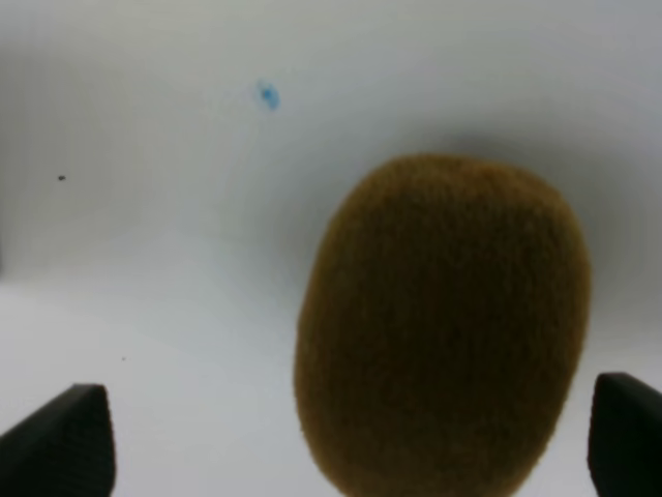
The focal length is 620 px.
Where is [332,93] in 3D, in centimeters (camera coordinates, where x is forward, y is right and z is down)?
(14.5, 0.0, -3.7)

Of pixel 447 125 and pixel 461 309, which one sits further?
pixel 447 125

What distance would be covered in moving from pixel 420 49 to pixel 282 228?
0.054 meters

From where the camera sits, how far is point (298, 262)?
16.1 centimetres

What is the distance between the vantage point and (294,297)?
164 millimetres

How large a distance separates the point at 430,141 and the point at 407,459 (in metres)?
0.071

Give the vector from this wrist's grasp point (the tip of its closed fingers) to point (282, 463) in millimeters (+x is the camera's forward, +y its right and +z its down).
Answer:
(64, -19, 31)

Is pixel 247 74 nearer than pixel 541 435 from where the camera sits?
No

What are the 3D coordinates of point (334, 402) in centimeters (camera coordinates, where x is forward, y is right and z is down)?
(11.6, 0.1, 2.8)

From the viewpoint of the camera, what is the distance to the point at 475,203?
0.106m

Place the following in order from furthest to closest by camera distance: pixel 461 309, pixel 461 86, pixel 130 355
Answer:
pixel 130 355, pixel 461 86, pixel 461 309

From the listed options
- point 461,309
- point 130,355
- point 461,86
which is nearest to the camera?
point 461,309

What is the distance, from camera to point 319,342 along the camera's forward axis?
0.117 m

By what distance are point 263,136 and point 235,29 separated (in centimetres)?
2.5

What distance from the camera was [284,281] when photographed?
0.163 meters

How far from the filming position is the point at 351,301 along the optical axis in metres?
0.111

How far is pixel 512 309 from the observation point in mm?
106

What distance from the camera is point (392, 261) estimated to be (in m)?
0.107

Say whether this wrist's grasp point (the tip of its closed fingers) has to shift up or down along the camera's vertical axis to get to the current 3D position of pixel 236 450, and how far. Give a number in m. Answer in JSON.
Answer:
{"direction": "down", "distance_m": 0.028}

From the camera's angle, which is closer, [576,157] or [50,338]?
[576,157]

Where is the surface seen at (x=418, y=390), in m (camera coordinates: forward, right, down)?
(0.110, 0.015, 0.024)

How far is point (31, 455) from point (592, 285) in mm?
124

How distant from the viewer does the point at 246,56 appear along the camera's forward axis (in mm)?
145

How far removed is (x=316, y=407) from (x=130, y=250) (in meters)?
0.075

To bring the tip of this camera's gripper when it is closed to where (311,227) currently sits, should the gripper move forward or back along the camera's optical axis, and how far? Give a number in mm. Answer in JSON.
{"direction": "forward", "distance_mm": 37}

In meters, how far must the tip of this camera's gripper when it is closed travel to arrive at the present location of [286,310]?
0.051
